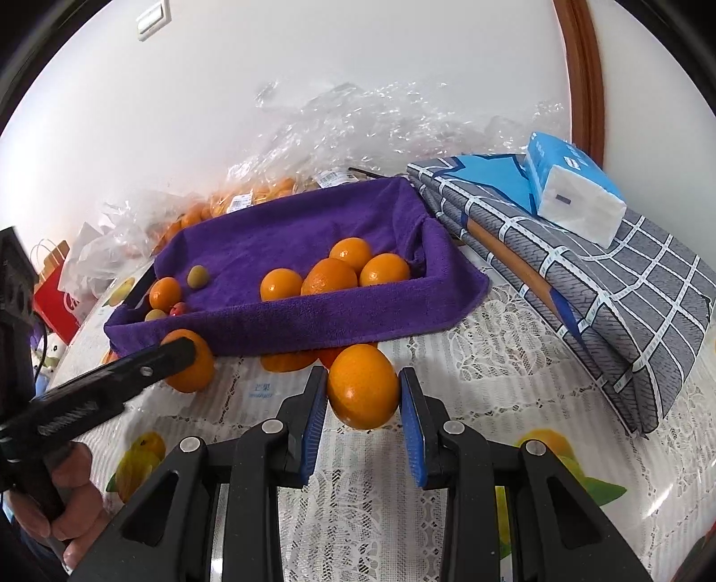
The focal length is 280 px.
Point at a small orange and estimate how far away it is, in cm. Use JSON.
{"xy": [329, 276], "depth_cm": 17.8}
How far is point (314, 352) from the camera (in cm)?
18.1
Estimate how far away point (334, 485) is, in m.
0.11
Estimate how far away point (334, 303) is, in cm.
16.3
